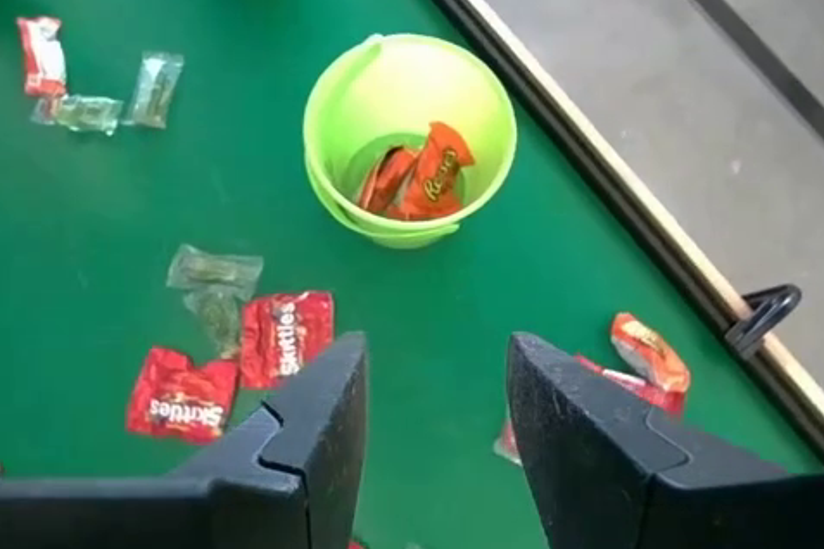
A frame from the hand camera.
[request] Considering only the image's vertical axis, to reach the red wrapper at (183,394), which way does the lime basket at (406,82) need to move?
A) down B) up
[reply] A) down
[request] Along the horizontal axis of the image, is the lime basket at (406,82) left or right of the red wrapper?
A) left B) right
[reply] B) right
